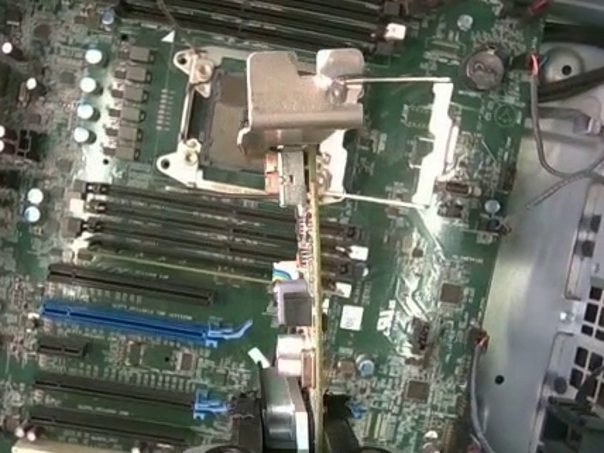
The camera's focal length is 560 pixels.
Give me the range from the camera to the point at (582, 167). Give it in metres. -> About 0.337 metres.
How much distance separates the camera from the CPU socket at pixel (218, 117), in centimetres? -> About 29.7 centimetres.
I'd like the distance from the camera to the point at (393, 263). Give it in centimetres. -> About 31.4 centimetres.
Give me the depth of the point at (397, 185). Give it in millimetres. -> About 312 millimetres.
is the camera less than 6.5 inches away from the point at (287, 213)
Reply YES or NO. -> NO.
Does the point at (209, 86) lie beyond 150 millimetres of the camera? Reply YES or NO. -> YES.
